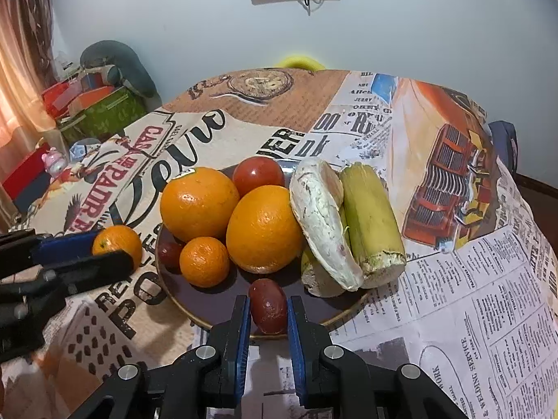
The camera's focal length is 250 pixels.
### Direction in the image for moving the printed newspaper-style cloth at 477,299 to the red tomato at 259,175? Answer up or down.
Up

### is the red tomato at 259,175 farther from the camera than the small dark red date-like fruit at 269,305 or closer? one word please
Farther

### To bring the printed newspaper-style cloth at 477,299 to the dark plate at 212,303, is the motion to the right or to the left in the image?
Left

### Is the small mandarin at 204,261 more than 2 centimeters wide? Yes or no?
Yes

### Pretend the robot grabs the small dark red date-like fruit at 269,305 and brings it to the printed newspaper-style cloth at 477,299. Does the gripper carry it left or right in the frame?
Right

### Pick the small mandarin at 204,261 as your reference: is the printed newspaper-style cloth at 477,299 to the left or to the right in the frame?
Right

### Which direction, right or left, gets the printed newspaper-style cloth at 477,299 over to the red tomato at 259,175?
Left

